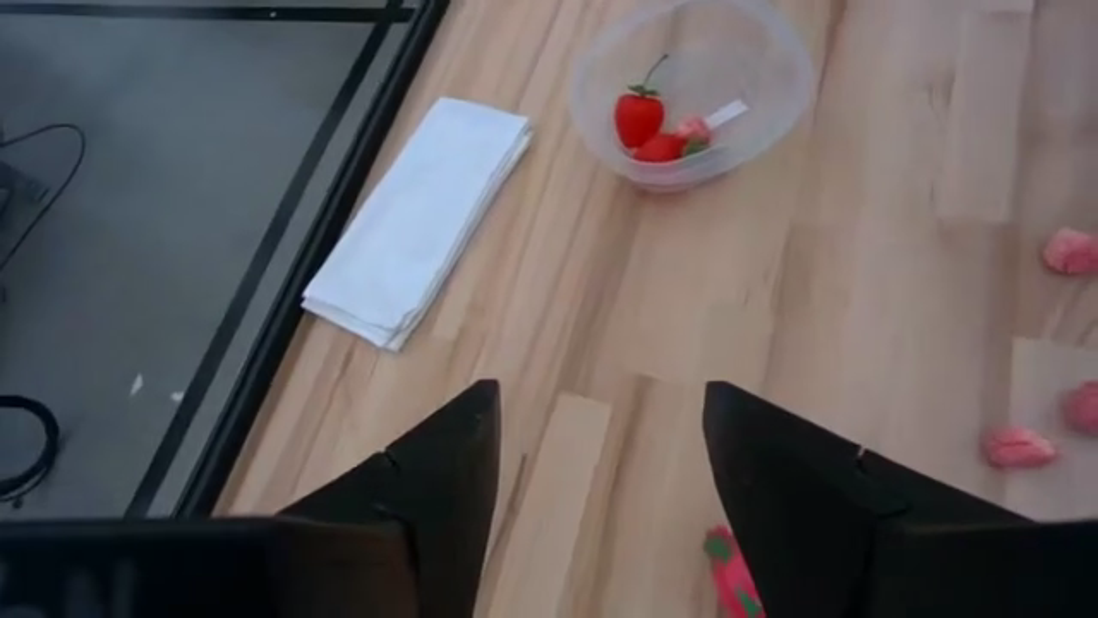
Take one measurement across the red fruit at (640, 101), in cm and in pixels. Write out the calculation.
Real size ≈ 3.4 cm
Endpoints: (618, 101), (661, 102)
Size in pixels = √((661 - 618)² + (102 - 101)²) = 43 px
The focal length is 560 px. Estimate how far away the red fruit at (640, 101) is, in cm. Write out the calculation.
Distance from the camera = focal length · real size / size in pixels = 560 · 3.4 / 43 = 44.3 cm
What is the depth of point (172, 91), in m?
2.110
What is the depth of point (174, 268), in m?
1.749
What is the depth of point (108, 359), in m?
1.670
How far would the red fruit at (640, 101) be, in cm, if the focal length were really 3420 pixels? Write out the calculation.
Distance from the camera = focal length · real size / size in pixels = 3420 · 3.4 / 43 = 270.4 cm
